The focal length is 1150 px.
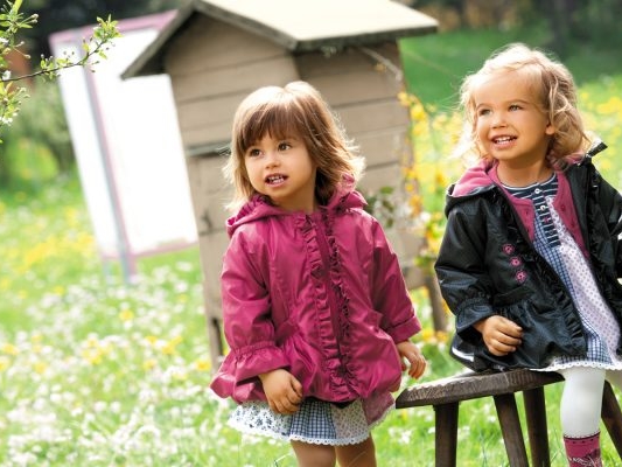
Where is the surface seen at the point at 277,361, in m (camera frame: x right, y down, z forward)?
(-0.08, 0.30, 2.68)

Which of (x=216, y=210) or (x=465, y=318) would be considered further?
(x=216, y=210)

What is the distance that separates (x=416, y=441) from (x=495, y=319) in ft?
4.12

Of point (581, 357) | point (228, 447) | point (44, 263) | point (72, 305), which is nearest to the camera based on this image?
point (581, 357)

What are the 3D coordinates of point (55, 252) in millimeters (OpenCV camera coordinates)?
(-2562, 193, 11565)

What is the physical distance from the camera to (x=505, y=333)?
2.69 metres

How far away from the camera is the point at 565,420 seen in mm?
2667

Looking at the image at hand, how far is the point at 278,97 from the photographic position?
110 inches

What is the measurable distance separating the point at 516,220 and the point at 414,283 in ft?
7.33

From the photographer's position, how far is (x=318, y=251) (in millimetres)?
2760

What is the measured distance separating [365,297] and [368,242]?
5.4 inches

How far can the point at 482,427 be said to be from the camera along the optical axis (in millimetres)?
3839

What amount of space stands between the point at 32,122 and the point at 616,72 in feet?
28.8

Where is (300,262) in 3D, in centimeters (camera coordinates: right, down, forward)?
(-3, 7, 275)

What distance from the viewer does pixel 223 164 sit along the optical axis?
478cm

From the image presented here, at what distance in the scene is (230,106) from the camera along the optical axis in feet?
15.6

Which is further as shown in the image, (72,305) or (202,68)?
(72,305)

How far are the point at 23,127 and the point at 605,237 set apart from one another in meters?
15.7

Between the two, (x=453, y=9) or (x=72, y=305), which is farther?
(x=453, y=9)

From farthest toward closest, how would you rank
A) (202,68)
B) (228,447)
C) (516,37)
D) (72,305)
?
(516,37)
(72,305)
(202,68)
(228,447)

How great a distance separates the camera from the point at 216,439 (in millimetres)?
4079

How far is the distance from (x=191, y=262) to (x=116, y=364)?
3.79 meters

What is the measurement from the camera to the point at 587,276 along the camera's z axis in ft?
8.93
